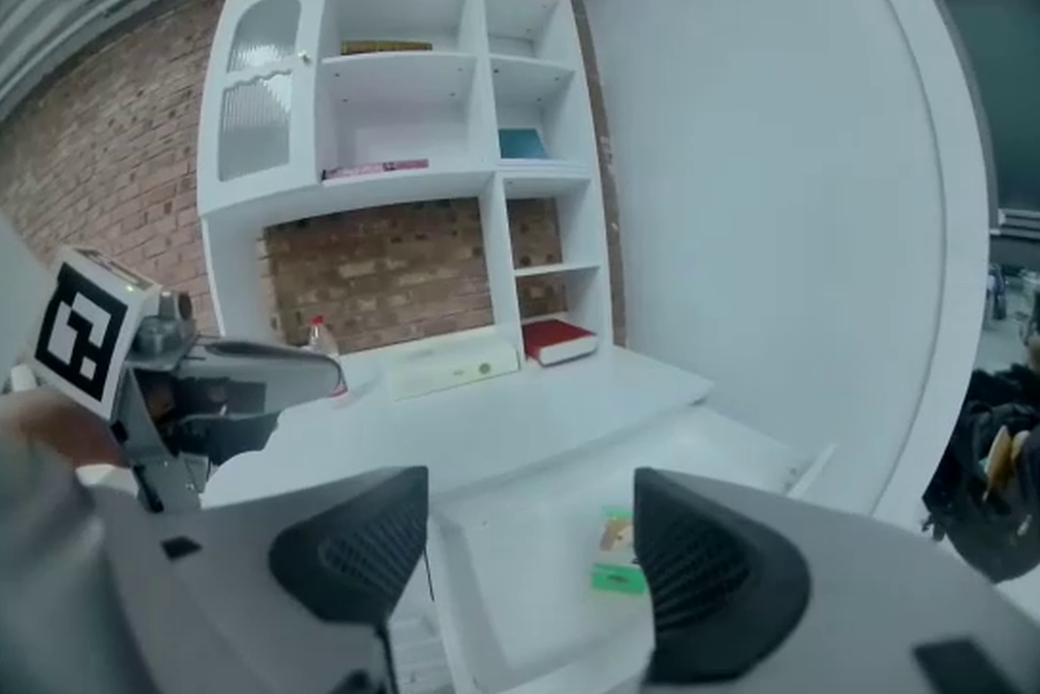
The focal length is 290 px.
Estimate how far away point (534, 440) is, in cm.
46.2
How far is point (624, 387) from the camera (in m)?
0.594
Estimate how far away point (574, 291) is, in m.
0.964
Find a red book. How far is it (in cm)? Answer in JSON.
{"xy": [551, 343], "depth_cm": 75.5}
